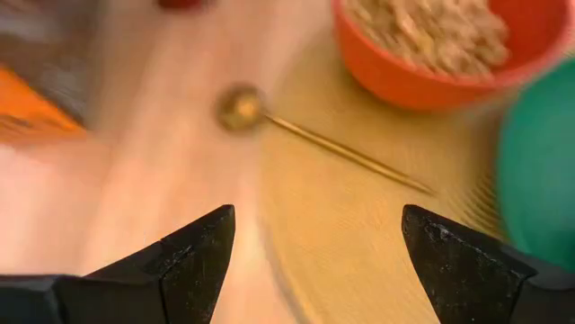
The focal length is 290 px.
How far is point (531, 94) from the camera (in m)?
0.241
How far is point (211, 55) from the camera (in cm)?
27.7
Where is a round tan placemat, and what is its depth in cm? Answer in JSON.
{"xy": [332, 207], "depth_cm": 21.7}
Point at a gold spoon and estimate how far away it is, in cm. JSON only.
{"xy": [243, 112], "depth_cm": 25.1}
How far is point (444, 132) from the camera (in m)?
0.241
